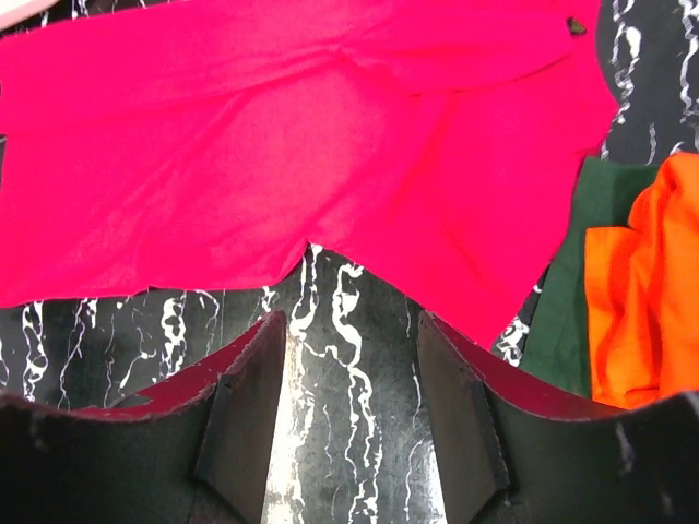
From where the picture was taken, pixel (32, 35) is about 0.472 m away.
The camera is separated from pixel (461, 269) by 0.352 m.
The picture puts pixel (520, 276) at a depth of 0.344 m.
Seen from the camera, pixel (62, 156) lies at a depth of 0.454 m.
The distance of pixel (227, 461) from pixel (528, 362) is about 0.298 m.
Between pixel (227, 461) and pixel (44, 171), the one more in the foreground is pixel (227, 461).
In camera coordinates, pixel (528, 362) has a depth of 0.332 m.
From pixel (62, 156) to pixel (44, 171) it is 0.028 m.
